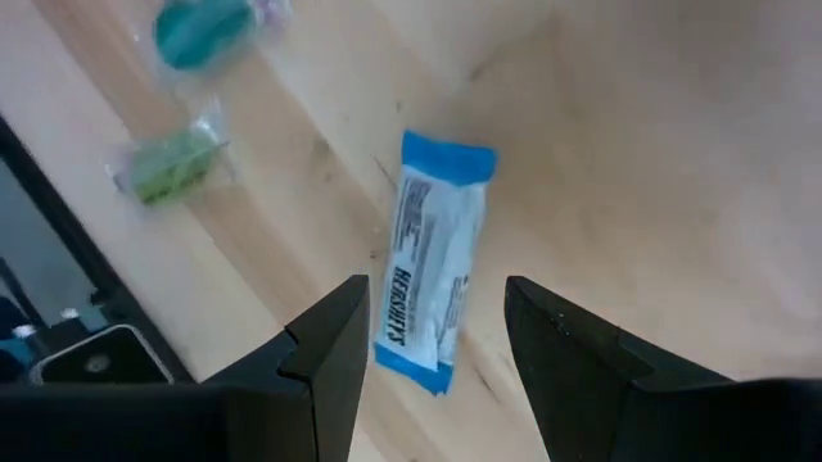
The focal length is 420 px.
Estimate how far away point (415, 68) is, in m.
0.143
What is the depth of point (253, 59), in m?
0.162
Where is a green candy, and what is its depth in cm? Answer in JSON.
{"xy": [168, 168], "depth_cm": 18.3}
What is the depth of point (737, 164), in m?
0.120
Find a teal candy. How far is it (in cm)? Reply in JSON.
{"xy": [203, 30], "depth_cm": 16.1}
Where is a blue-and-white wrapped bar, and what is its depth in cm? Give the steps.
Pixel: (430, 262)
Endpoints: (389, 256), (469, 272)
Apparent size = √((469 - 389)² + (272 - 256)²) = 82 px
Real size ≈ 2.9 cm
Distance from the camera = focal length × real size / apparent size = 420 × 2.9 / 82 = 14.9 cm
